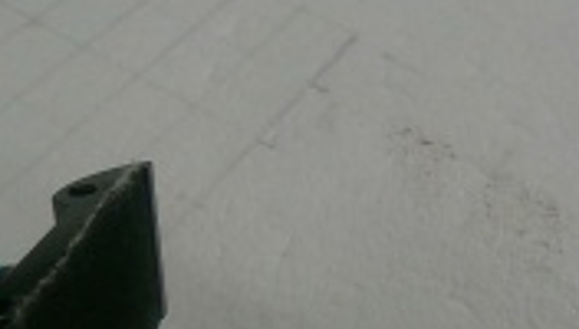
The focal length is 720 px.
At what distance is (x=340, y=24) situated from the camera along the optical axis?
8.13 inches

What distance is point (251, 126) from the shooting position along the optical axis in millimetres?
182

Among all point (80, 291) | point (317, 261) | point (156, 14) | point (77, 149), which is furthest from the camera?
point (156, 14)

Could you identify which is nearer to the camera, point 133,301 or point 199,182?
point 133,301

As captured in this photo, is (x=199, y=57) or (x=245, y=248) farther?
(x=199, y=57)

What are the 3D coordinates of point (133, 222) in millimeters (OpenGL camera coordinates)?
(-20, -8, -95)

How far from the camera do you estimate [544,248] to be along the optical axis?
15.8 cm

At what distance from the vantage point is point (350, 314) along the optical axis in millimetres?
149

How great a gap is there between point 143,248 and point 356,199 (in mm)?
78

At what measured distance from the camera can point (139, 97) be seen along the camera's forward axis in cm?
18.9

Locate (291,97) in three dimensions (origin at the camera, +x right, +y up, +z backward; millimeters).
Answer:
(1, 18, -188)

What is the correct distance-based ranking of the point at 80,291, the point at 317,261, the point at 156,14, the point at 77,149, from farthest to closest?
the point at 156,14, the point at 77,149, the point at 317,261, the point at 80,291

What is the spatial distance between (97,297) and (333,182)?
94mm

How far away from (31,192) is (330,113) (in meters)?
0.075

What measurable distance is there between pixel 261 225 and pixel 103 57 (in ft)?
0.232

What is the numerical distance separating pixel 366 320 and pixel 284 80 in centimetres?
7.3

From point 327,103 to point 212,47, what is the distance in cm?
3.8

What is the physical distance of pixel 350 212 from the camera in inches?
6.50

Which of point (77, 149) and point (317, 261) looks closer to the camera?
point (317, 261)

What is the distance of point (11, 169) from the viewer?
17.4 centimetres

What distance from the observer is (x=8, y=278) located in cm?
7.4

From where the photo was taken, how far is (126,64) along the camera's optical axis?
0.644ft

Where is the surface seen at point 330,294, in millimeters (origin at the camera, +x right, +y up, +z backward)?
(9, -28, -152)
